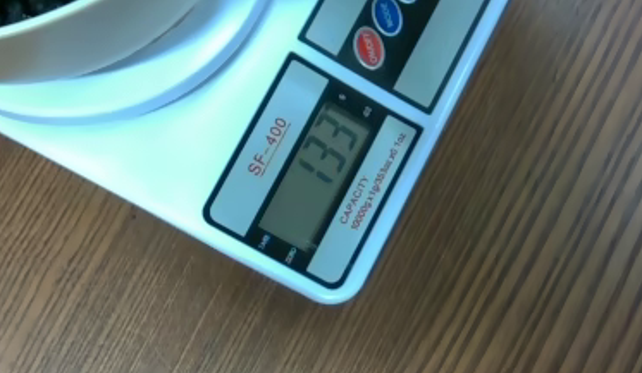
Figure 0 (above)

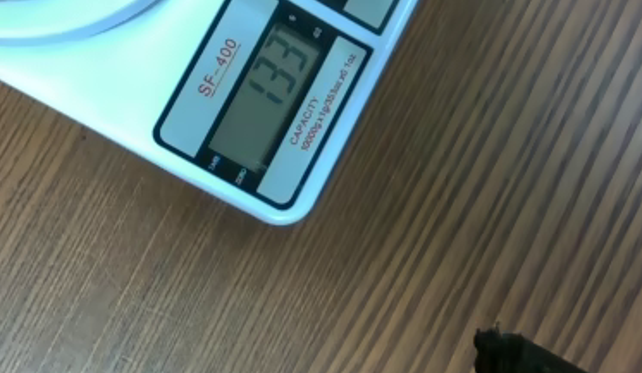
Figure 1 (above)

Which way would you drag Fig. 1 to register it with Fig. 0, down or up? down
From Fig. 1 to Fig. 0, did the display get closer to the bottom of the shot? yes
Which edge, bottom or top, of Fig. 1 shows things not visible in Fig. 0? bottom
